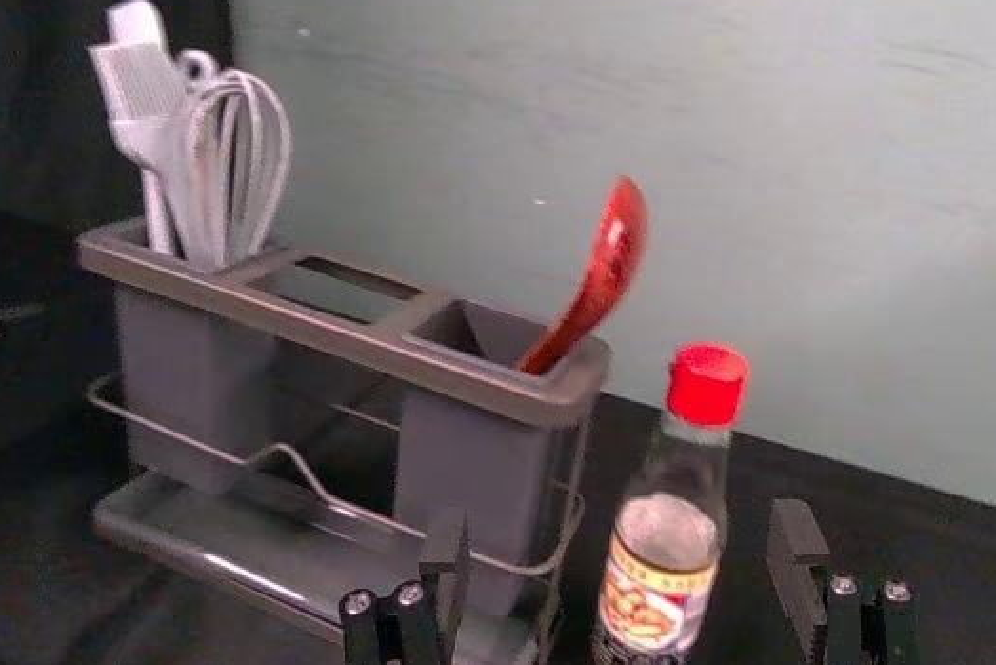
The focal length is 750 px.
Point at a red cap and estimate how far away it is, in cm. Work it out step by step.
Pixel: (711, 374)
Opposite edges: (695, 423), (717, 346)
Apparent size = √((717 - 695)² + (423 - 346)²) = 80 px
Physical size ≈ 3.1 cm
Distance from the camera = focal length · physical size / apparent size = 750 · 3.1 / 80 = 29.1 cm
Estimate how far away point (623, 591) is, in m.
0.309
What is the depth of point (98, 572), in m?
0.359
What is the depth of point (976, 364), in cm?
78.9
